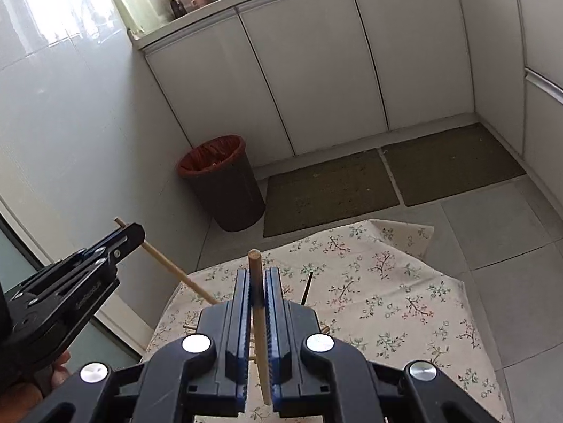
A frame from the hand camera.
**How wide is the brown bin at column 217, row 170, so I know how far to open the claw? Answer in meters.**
0.226 m

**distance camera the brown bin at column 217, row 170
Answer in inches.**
42.9 in

